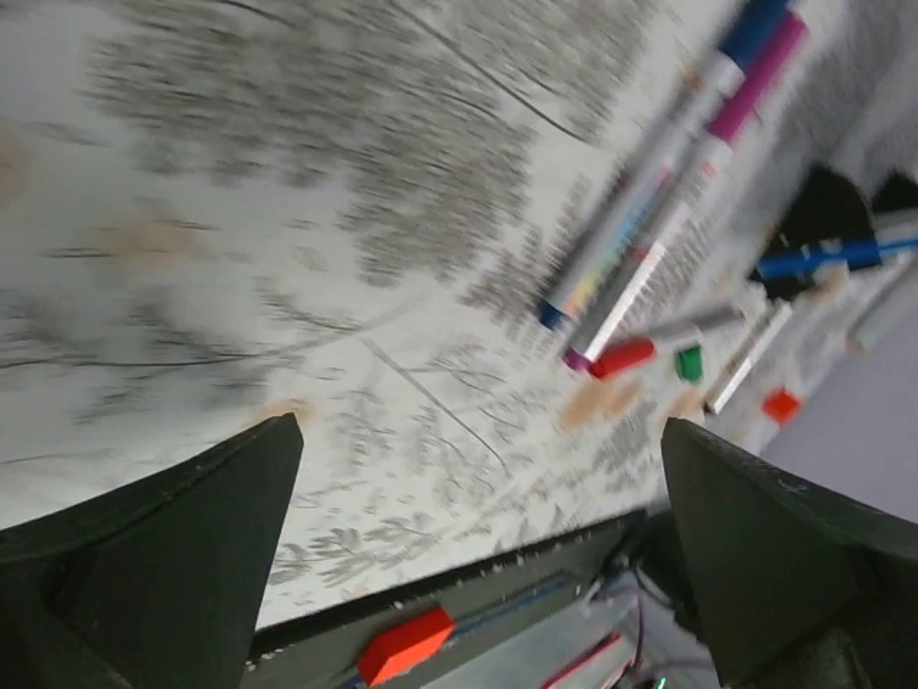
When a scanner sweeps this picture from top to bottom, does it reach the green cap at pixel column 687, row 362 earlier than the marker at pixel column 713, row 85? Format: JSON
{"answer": "no"}
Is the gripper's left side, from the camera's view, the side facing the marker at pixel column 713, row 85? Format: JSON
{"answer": "no"}
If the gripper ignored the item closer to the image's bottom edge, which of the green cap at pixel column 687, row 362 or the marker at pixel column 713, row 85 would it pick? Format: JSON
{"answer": "the marker"}
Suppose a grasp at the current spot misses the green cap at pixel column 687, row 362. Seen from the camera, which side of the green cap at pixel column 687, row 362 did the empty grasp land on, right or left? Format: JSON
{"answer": "left"}
